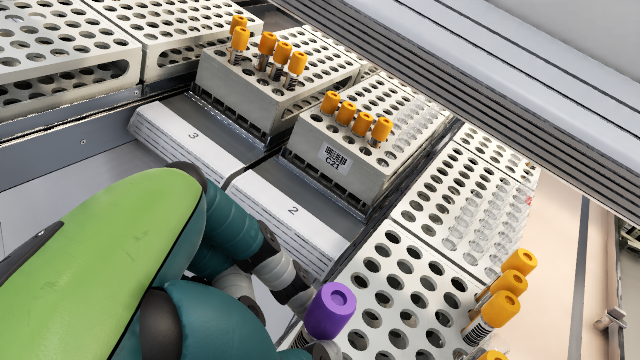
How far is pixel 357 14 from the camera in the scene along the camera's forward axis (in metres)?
0.271

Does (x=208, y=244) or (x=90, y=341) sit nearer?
(x=90, y=341)

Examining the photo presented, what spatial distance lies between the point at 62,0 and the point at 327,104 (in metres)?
0.290

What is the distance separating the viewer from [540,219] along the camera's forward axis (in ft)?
2.280

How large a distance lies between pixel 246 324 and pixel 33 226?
2.763 feet

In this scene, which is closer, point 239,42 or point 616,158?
point 616,158

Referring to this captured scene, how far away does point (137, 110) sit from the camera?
17.86 inches

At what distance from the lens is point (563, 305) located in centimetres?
55.3

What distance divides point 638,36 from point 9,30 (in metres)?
0.461

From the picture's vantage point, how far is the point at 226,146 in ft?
1.508

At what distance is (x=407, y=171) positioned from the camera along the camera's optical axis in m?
0.520

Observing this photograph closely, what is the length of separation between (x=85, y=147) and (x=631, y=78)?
45.1 centimetres

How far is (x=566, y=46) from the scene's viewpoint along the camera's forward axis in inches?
9.82

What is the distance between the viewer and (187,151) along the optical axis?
1.440 feet

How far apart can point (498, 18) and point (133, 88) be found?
35.3 cm

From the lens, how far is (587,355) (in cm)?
50.1

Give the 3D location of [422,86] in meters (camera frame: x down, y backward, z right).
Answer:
(-0.060, -0.279, 0.066)

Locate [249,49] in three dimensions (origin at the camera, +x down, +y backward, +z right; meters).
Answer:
(-0.154, -0.513, -0.083)

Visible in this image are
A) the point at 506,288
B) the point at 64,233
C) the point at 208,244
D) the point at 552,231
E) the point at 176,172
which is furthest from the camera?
the point at 552,231

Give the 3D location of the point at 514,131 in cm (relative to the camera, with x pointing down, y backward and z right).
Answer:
(-2.9, -25.9, 11.5)

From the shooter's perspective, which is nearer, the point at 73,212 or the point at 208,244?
the point at 73,212

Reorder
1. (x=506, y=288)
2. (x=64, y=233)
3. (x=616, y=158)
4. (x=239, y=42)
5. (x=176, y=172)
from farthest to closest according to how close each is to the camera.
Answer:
(x=239, y=42) → (x=506, y=288) → (x=616, y=158) → (x=176, y=172) → (x=64, y=233)

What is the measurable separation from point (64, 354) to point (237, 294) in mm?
92
